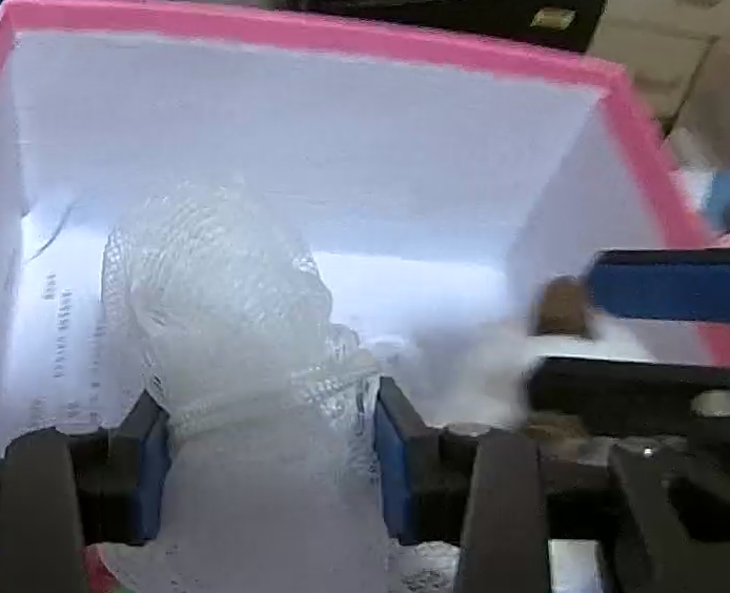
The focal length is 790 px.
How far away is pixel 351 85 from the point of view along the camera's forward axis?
0.241 meters

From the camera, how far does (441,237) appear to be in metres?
0.307

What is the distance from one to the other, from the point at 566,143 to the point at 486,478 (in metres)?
0.194

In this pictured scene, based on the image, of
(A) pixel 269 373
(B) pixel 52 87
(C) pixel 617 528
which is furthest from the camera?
(B) pixel 52 87

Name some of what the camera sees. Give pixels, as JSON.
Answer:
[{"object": "white mesh bath pouf", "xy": [248, 342]}]

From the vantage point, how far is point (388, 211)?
0.293 metres

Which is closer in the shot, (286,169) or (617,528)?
(617,528)

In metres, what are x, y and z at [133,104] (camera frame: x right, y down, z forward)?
(-0.073, -0.060, 0.236)

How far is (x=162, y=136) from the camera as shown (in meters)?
0.249

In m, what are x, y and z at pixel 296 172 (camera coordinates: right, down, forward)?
(-0.024, -0.043, 0.270)

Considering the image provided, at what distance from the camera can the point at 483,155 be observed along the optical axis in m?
0.271

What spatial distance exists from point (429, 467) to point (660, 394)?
2.10 inches

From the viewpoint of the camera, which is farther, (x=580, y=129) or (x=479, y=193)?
(x=479, y=193)

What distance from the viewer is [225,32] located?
22.1 centimetres

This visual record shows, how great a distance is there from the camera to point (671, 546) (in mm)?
78

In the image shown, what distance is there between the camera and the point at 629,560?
0.084 meters

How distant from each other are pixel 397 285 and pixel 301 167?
0.066 m

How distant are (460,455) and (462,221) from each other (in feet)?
0.625
